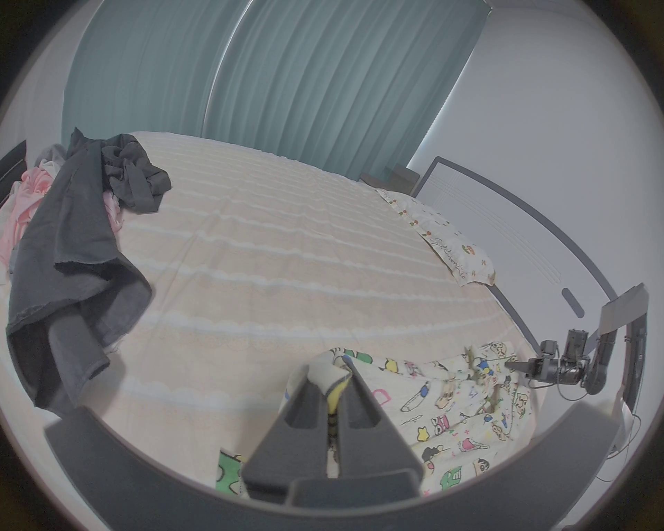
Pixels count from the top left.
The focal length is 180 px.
Which one is farther, camera-wise: the spot at (326, 253) or the spot at (320, 206)?
=> the spot at (320, 206)
Estimate the depth separation of the spot at (308, 203) relative to the spot at (283, 318). Report lengths in cm.
=> 30.7 centimeters
What distance separates the spot at (443, 212) from the camera? Report lengths in cm.
=> 105.9 centimeters
Distance of the spot at (251, 318) from the lens? Report lengths in cm.
=> 19.8 centimeters
What depth would a depth sensor at the camera report for the spot at (437, 242)? Report lengths in cm.
=> 67.4 centimeters
